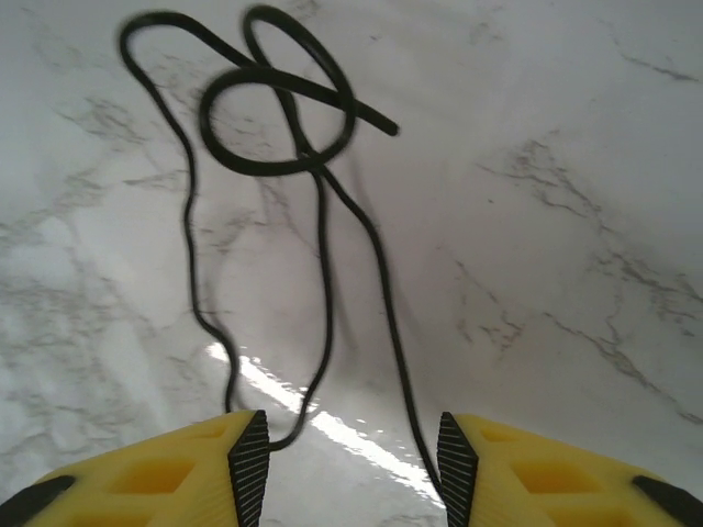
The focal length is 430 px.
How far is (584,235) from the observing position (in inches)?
4.58

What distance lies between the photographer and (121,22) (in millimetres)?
155

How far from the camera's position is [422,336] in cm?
12.9

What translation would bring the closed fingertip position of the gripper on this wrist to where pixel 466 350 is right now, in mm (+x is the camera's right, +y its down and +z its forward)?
(33, -11, 32)

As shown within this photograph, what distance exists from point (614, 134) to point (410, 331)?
0.253 feet

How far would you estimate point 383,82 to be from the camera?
0.130 meters

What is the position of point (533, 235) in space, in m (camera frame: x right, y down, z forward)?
(0.050, -0.009, 0.120)

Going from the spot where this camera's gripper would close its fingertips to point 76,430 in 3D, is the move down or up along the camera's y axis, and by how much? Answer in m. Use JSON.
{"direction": "down", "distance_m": 0.027}

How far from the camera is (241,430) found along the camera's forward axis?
0.079 m

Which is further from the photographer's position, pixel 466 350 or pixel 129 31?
pixel 129 31

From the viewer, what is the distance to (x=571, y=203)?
0.385 ft

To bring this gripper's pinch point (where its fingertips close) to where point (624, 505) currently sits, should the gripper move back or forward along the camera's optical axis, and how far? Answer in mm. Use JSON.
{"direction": "back", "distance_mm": 35}

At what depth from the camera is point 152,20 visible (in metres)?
0.149

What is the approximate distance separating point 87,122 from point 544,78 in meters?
0.157

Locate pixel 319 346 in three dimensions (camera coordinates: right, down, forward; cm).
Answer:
(-1.0, 2.5, 13.7)

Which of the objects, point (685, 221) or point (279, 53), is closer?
point (685, 221)

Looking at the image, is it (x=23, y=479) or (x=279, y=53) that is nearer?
(x=279, y=53)

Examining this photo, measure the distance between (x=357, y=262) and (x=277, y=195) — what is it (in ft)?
0.113

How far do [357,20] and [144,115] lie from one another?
81 millimetres

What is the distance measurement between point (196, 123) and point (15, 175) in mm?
83

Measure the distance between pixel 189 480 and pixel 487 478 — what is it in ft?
0.146

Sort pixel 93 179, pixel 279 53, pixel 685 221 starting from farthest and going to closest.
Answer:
pixel 93 179
pixel 279 53
pixel 685 221

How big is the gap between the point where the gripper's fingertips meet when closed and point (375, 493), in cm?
5.3

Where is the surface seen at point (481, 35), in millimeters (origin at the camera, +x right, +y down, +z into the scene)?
(37, -66, 123)

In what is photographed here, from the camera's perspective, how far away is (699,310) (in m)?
0.110

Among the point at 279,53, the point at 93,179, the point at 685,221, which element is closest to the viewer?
the point at 685,221

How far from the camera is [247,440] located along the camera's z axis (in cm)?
8.0
